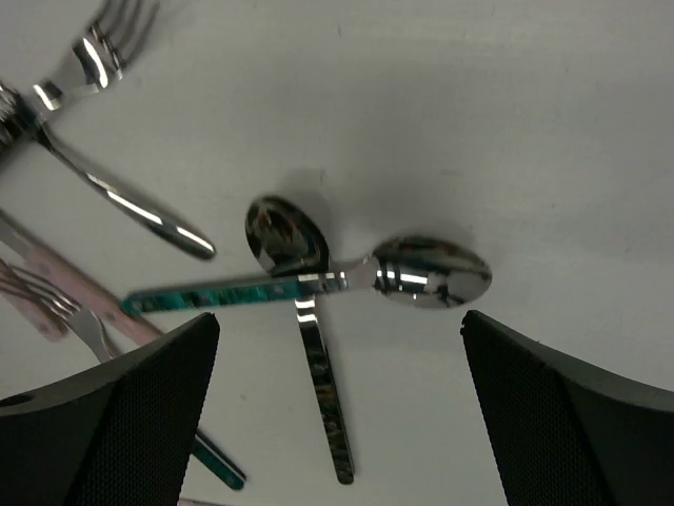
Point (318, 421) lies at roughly 27.6 centimetres from the camera.
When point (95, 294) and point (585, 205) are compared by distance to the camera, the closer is point (585, 205).
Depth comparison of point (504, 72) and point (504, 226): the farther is point (504, 226).
